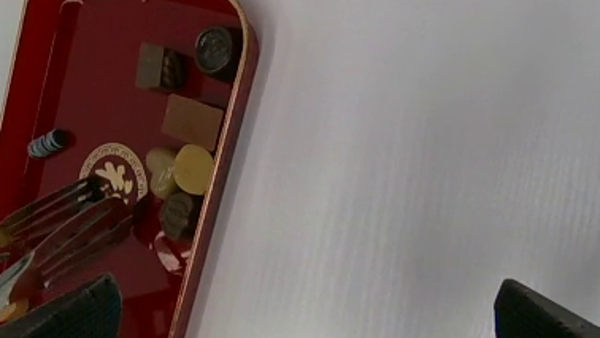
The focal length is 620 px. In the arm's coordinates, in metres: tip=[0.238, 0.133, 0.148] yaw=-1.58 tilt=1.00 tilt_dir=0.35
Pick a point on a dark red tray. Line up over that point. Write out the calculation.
Dark red tray: pixel (61, 43)
Where the gripper would land: (459, 269)
Gap right in the image ≈ -0.241 m
Gap up in the image ≈ 0.131 m
Image right, in the arm's axes = (cos(yaw), sin(yaw)) = (cos(-1.58), sin(-1.58)) = (-0.009, -1.000)
Image up, in the arm's axes = (-sin(yaw), cos(yaw)) = (1.000, -0.009)
Move = gap right * image right + gap up * image up = -0.241 * (-0.009, -1.000) + 0.131 * (1.000, -0.009) = (0.133, 0.240) m
Target = tip + move = (0.238, 0.133) + (0.133, 0.240) = (0.371, 0.373) m
Distance to move = sqrt(0.133^2 + 0.240^2) = 0.274 m
Lined up before moving (within 0.02 m)? 0.274 >= 0.02, so no
